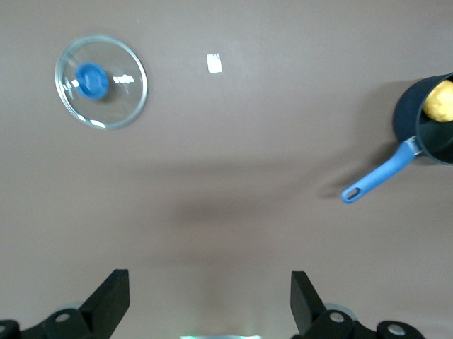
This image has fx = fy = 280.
Q: Give the two-axis move, ignoring depth, that centers the gripper on the lid seen at (101, 81).
A: left by 21.4 cm / up by 19.4 cm
B: right by 21.4 cm / down by 19.4 cm
C: left by 21.4 cm / down by 19.4 cm
D: right by 21.4 cm / up by 19.4 cm
A: A
Q: In gripper-forward terms, how far away is the lid seen at (101, 81) from the tips?
A: 15.9 cm
B: 33.3 cm
C: 7.6 cm
D: 69.8 cm
A: B
